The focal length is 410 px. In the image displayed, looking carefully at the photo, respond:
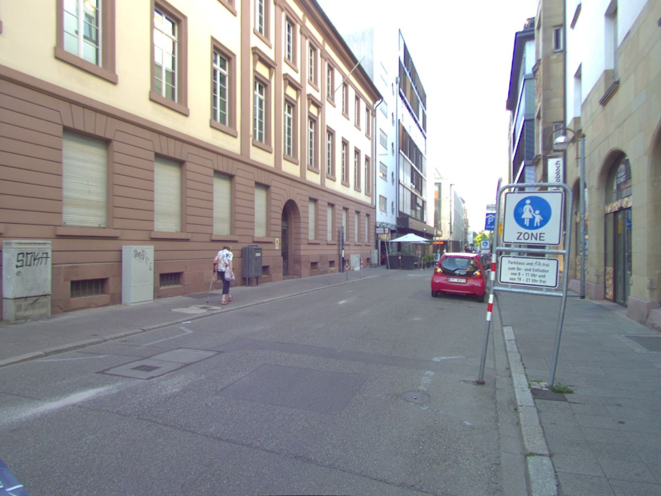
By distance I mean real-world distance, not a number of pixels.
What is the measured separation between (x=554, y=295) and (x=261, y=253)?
32.4 ft

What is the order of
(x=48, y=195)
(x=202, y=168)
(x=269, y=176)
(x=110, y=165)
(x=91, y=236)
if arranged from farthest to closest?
(x=269, y=176) > (x=202, y=168) > (x=110, y=165) > (x=91, y=236) > (x=48, y=195)

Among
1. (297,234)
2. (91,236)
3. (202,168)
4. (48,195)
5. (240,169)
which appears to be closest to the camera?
(48,195)

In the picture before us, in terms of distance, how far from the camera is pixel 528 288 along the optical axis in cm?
1556

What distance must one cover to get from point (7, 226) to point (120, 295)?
9.93 feet

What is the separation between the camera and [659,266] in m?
7.77

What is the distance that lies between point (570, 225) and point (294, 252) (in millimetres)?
16520

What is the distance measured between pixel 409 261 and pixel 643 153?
2237 centimetres

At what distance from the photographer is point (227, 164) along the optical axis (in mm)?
14470

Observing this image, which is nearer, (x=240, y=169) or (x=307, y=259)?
(x=240, y=169)

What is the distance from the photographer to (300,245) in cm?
2048

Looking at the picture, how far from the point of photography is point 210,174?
13.6m

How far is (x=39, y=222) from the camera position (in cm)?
819

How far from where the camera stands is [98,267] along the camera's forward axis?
9.43 m

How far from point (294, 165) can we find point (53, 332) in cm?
1415

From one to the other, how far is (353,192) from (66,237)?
21.5 metres

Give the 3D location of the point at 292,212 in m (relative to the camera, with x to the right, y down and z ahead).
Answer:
(-1.92, -1.73, 20.36)

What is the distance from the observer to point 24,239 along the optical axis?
7632mm

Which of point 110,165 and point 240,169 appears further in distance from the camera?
point 240,169

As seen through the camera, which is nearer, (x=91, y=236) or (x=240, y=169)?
(x=91, y=236)

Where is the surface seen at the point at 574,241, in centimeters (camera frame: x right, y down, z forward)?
(262, -7, 459)

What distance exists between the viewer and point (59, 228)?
8539mm

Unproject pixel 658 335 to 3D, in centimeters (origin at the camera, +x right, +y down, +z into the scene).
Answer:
(526, 136, 694)
